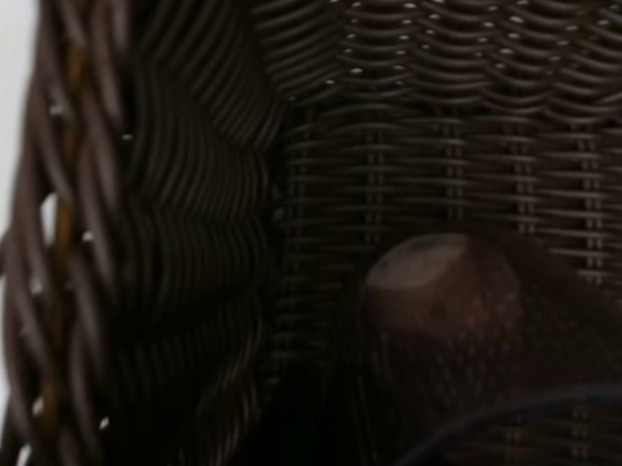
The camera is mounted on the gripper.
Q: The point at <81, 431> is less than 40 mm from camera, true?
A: no
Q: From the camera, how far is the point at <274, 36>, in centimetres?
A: 15.4
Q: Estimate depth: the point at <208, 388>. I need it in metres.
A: 0.136
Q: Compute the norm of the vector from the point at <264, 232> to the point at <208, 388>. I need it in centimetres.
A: 5.2
